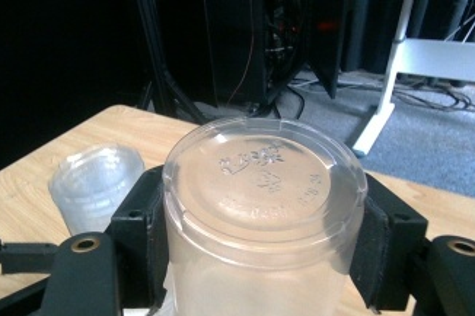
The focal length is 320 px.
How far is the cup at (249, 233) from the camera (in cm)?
7.8
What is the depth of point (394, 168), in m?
1.31
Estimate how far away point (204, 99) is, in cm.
164.3
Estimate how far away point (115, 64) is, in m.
1.44
